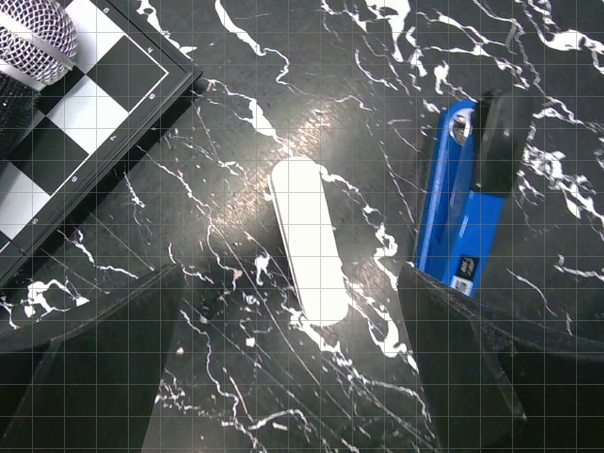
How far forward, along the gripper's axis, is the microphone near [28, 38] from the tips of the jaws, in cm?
10.8 cm

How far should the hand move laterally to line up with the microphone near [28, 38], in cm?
13.1 cm to the left

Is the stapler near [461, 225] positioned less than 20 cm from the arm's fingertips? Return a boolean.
true

